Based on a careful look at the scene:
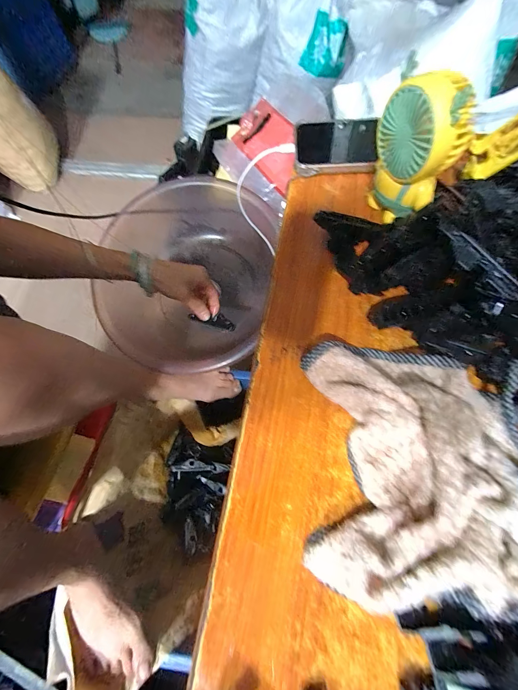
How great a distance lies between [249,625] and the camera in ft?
0.542

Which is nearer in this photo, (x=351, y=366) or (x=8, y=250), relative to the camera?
(x=351, y=366)

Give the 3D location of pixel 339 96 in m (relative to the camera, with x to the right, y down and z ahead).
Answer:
(0.113, -0.349, 0.400)

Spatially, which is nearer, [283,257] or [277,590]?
[277,590]

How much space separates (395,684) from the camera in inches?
5.99

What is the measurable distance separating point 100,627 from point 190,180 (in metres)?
0.702

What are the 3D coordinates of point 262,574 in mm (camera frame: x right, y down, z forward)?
(2, 141, 175)

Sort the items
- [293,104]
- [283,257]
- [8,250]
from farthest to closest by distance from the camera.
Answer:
[293,104]
[8,250]
[283,257]

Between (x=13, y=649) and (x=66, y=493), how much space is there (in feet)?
0.645

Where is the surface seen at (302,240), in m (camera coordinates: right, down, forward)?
(0.043, -0.103, 0.281)

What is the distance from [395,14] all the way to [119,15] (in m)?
2.132

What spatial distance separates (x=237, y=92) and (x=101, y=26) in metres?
1.719

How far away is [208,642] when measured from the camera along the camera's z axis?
6.44 inches

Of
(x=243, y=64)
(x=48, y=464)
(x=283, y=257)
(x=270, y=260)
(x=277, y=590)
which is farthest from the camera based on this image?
(x=243, y=64)

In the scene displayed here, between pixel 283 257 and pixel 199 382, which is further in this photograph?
pixel 199 382

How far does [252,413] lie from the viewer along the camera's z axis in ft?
0.705

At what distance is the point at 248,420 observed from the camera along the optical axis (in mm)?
213

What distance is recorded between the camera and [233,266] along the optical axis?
0.627 m

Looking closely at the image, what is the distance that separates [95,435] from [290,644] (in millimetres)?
450

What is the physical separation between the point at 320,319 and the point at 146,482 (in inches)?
18.36

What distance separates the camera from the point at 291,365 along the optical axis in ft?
0.754

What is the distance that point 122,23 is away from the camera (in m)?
1.797

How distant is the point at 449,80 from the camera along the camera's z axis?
0.192 meters
